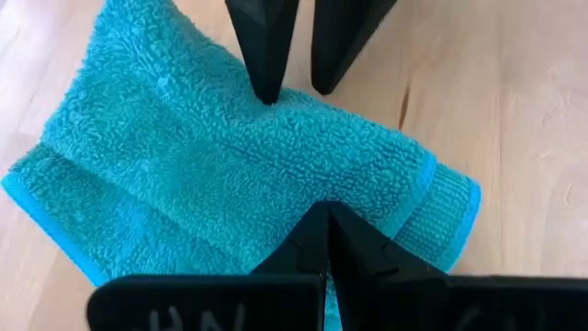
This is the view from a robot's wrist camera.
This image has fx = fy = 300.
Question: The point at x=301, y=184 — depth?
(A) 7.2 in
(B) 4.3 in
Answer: (B) 4.3 in

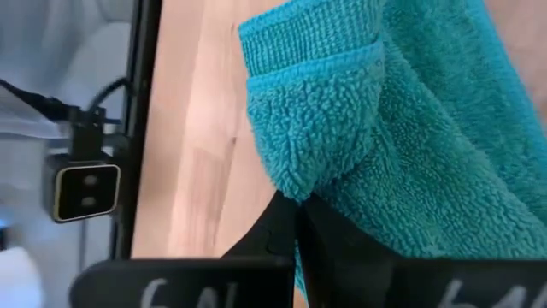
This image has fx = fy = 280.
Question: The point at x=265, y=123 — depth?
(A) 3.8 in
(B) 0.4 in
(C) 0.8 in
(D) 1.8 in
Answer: (A) 3.8 in

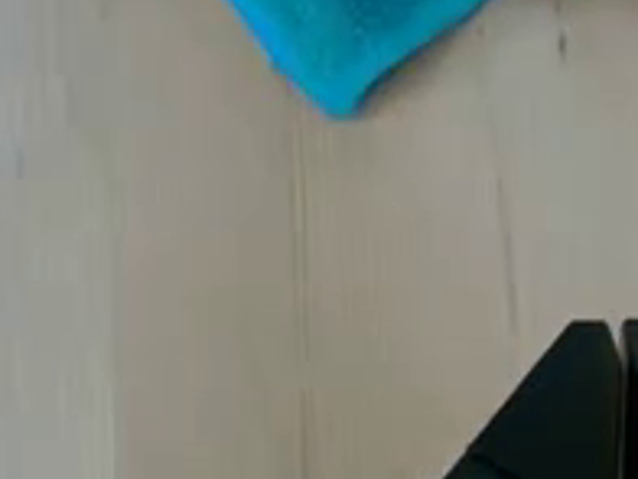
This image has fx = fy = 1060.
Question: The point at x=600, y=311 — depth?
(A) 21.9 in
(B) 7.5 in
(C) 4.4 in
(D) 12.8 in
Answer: (B) 7.5 in

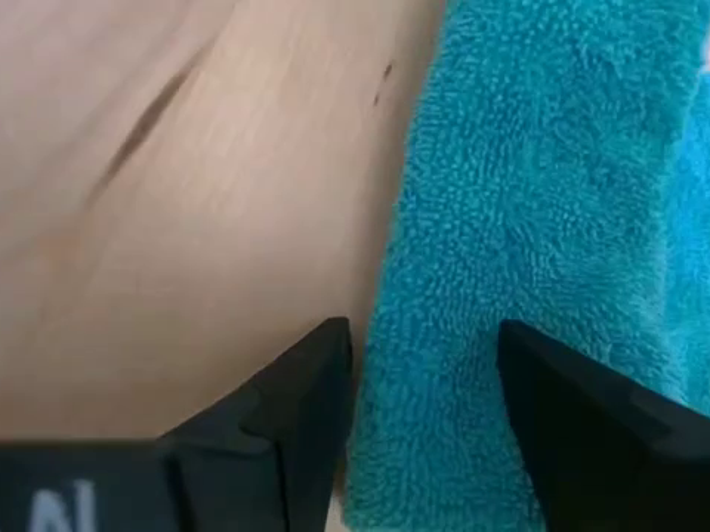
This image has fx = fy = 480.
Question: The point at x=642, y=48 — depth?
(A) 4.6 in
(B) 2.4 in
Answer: (A) 4.6 in

